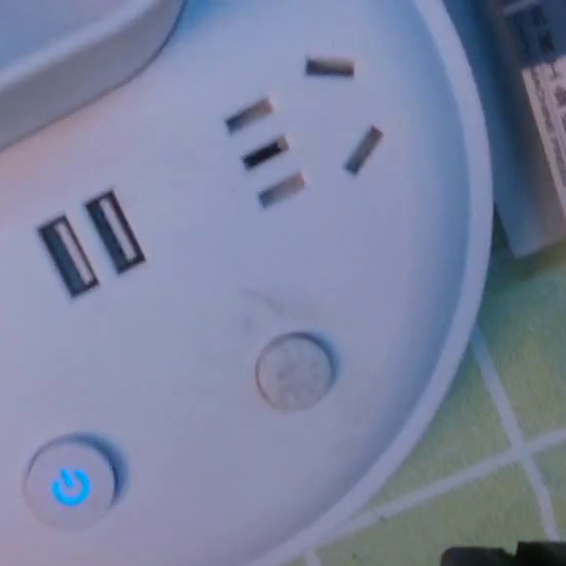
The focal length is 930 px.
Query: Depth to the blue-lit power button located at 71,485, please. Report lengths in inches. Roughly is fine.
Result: Its depth is about 6 in.
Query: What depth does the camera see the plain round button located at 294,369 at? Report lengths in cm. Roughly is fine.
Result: I'd say 15 cm.
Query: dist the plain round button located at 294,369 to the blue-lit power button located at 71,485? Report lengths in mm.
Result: I'd say 42 mm.
